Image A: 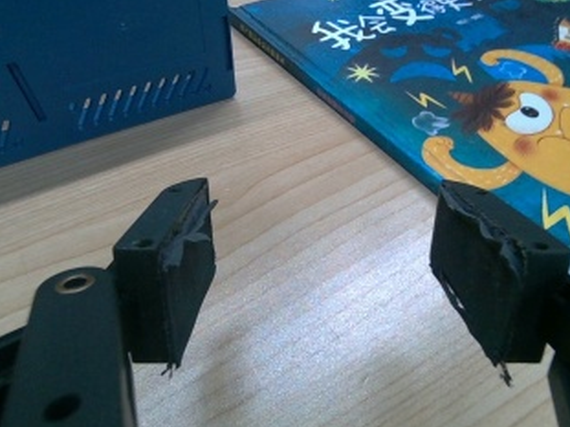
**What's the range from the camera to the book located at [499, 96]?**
Estimated at 19.3 cm.

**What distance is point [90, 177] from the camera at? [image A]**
It's roughly 16.8 cm from the lens.

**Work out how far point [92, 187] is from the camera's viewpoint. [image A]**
16.4 cm from the camera.

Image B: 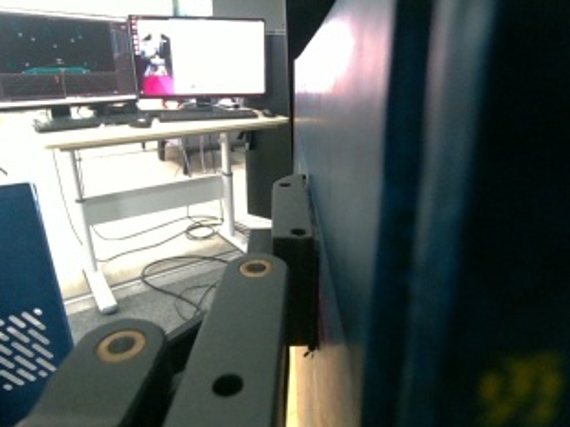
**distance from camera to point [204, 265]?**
I'd say 205.8 cm.

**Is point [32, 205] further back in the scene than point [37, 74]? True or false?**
False

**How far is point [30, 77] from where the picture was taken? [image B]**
Somewhere near 155.7 cm.

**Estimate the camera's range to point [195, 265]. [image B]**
It's about 206.0 cm away.

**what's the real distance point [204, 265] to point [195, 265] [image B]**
4.7 cm or so.

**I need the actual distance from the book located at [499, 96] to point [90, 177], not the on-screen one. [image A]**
Estimated: 19.4 cm.

